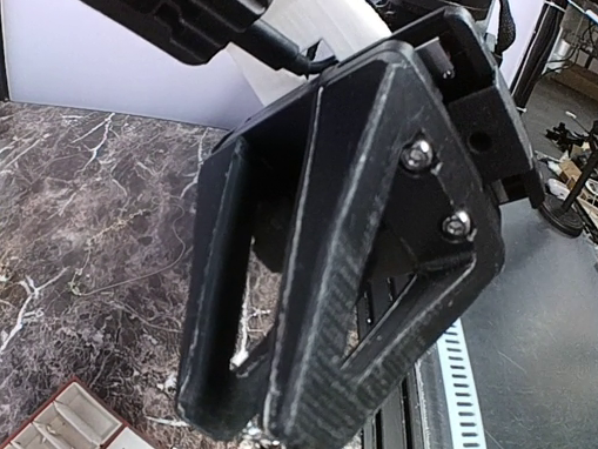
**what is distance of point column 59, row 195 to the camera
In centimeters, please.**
approx. 45.2 cm

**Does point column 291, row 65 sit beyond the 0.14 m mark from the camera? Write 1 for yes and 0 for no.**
0

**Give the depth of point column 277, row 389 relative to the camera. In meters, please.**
approx. 0.061 m

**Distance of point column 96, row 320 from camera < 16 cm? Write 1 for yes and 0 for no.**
0

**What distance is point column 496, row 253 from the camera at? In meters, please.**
approx. 0.099 m

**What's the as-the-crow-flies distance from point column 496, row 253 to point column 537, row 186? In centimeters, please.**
approx. 2.6 cm

